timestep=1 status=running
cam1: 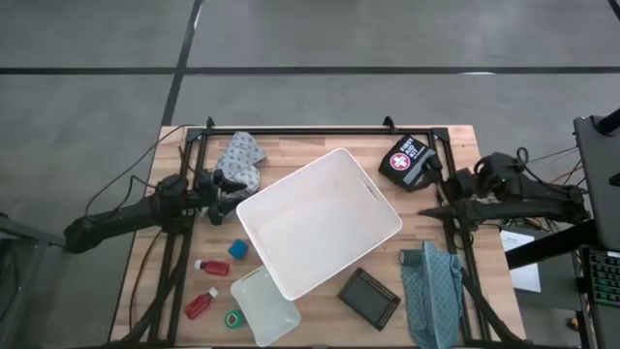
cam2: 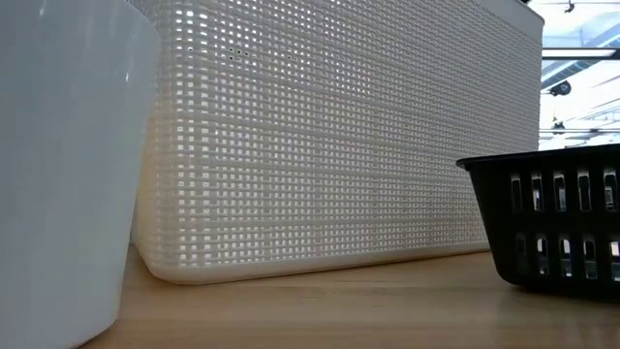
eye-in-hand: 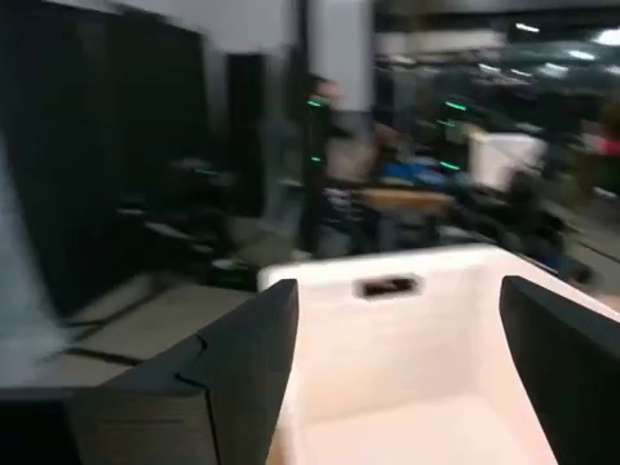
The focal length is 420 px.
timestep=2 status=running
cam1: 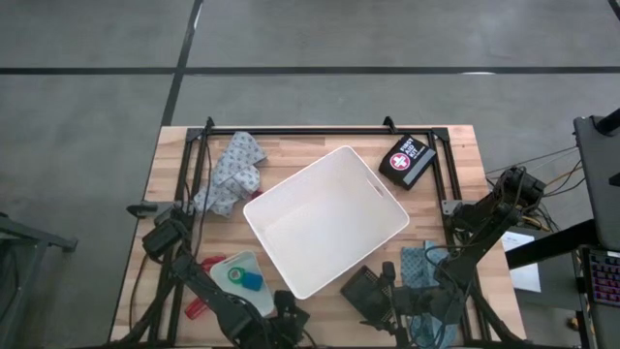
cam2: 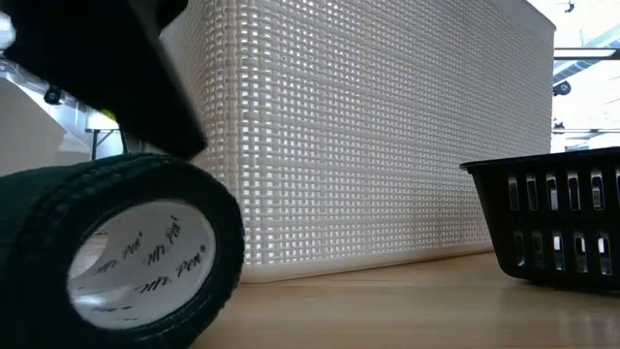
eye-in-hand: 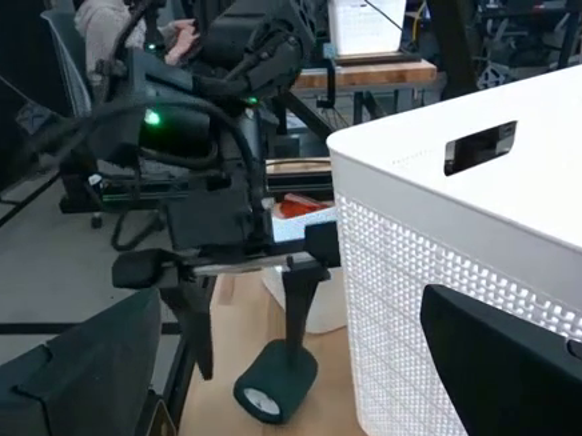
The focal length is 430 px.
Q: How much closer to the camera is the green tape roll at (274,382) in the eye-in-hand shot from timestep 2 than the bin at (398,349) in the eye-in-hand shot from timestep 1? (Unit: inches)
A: 7.4 inches.
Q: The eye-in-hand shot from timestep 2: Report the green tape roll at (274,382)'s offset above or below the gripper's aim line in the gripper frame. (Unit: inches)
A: 6.0 inches down.
